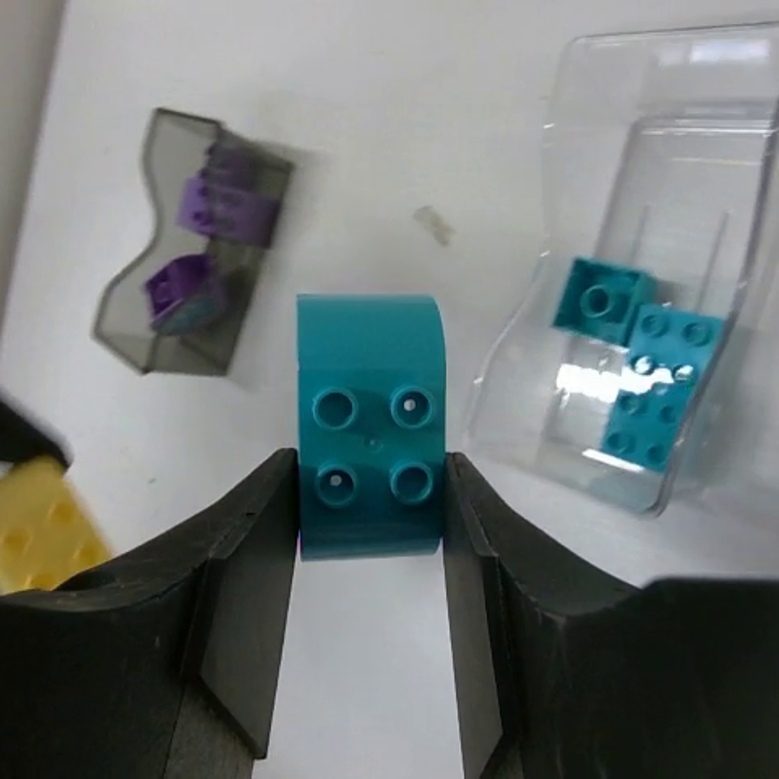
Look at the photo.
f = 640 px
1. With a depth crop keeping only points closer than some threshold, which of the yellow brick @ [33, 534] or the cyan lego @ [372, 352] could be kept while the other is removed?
the cyan lego
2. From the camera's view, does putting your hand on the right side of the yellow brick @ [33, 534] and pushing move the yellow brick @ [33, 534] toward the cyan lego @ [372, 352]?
no
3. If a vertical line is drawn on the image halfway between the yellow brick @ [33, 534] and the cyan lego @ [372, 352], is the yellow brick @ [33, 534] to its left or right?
left
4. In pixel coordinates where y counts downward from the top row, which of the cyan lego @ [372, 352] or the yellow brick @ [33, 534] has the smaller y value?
the cyan lego
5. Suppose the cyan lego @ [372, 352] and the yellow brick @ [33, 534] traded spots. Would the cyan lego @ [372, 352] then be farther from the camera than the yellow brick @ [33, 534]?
yes
